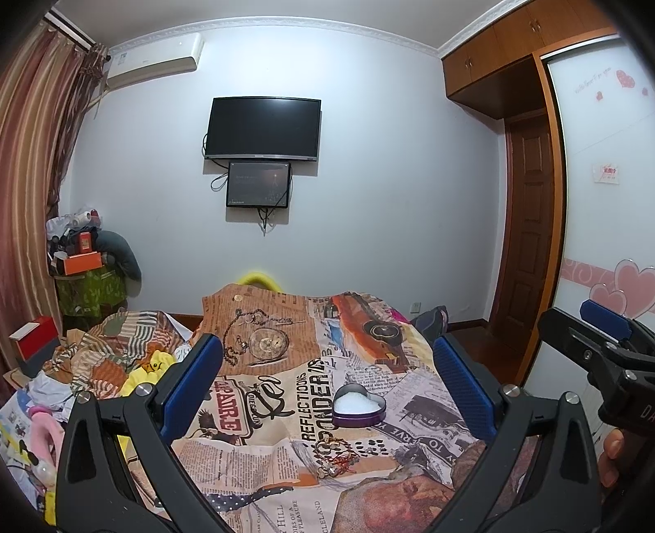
more distant: the spot at pixel (402, 87) or the spot at pixel (218, 390) ... the spot at pixel (402, 87)
sensor-to-spot at pixel (521, 311) distance ... 1.61m
depth to the spot at pixel (200, 275) ... 1.54m
depth reading for the spot at pixel (452, 75) ... 1.43m
the spot at pixel (347, 407) distance from lens ... 0.40m
range the spot at pixel (452, 75) to the spot at pixel (200, 275) ... 2.47m
distance camera to the spot at pixel (282, 322) ... 0.83m
